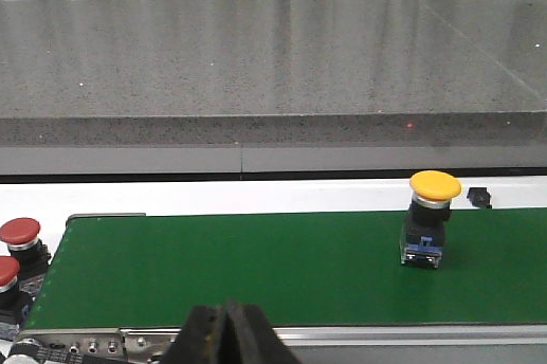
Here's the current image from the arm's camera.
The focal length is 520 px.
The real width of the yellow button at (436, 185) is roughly 37 millimetres.
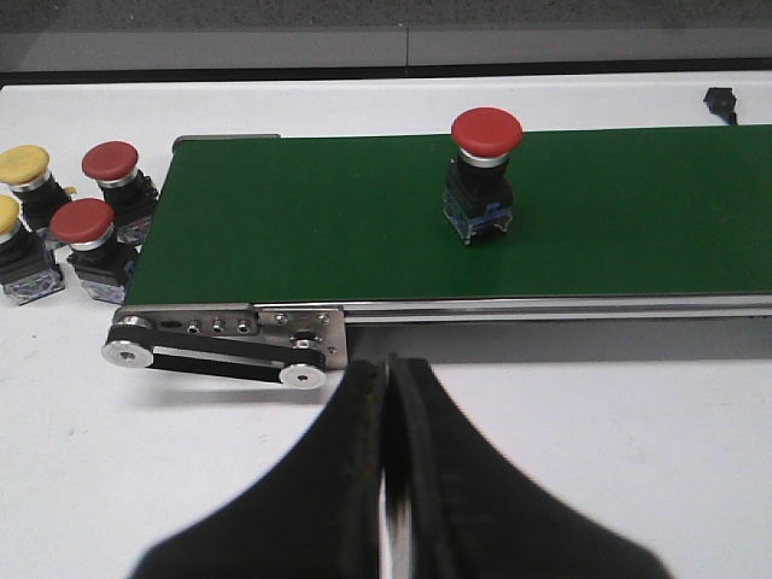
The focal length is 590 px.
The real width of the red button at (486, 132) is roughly 37 millimetres.
